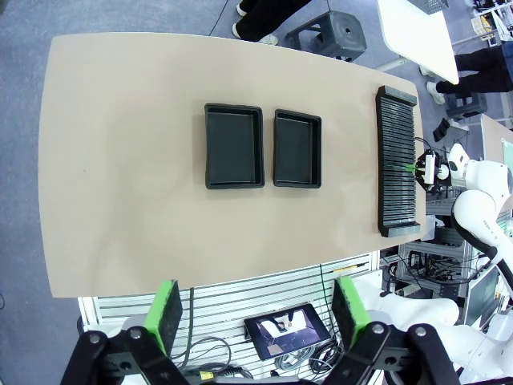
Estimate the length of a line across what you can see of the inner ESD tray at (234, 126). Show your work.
Real span: about 13.1 cm
Opposite edges: (206, 146), (262, 145)
Span in pixels = sqrt((262 - 206)^2 + (146 - 145)^2) = 56 px
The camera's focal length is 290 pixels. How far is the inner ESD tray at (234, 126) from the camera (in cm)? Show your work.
Distance from the camera = focal length * real span / span in pixels = 290 * 13.1 / 56 = 67.8 cm
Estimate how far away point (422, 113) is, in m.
2.36
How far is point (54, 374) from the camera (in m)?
1.15
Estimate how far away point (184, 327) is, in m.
0.76
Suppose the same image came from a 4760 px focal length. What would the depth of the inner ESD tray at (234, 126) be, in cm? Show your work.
Distance from the camera = focal length * real span / span in pixels = 4760 * 13.1 / 56 = 1113.5 cm
